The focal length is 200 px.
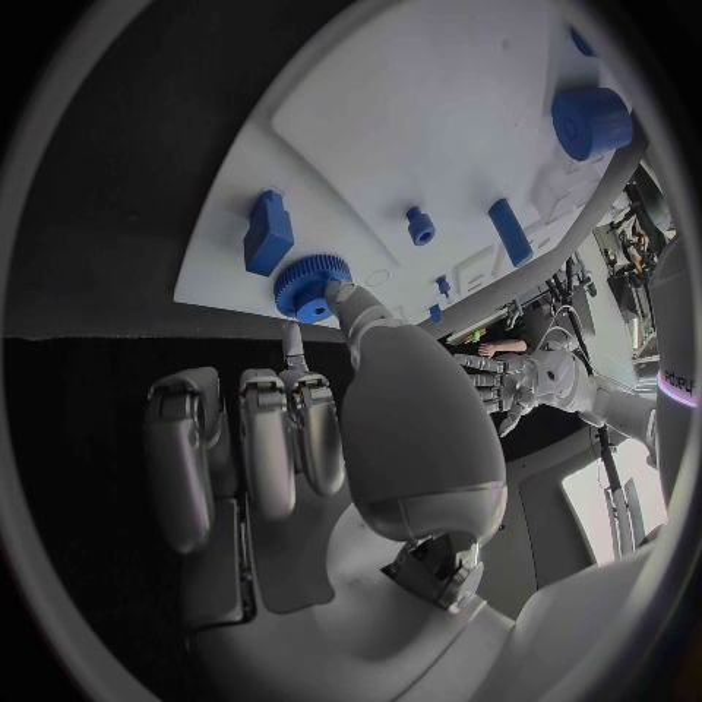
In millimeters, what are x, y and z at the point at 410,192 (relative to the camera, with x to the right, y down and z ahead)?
(31, -62, 81)

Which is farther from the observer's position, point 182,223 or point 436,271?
point 436,271

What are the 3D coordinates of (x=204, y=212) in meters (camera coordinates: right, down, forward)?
(-0.064, -0.050, 0.067)

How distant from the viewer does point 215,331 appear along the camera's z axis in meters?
0.165

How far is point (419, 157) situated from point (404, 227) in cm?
4.0

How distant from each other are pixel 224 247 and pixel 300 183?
49mm

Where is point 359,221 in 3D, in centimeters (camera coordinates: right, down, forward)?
(0.8, -6.2, 10.8)

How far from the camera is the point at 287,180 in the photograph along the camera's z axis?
72 mm

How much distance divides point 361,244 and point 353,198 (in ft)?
0.175

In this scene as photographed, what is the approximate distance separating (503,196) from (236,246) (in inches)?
6.74

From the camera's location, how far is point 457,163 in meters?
0.068

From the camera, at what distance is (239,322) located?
0.170m

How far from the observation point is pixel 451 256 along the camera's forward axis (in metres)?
0.176

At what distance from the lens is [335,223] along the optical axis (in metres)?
0.104

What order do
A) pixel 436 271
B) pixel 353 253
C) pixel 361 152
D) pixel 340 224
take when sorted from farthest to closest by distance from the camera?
pixel 436 271
pixel 353 253
pixel 340 224
pixel 361 152

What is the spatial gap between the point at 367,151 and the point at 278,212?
40mm

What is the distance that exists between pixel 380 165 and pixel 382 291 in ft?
0.465

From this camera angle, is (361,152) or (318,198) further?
(318,198)

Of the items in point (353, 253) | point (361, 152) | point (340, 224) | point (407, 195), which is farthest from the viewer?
point (353, 253)

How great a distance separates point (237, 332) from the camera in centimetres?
18.4

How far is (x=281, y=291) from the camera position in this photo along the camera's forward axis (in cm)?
12.6

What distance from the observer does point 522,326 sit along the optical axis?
1298 mm
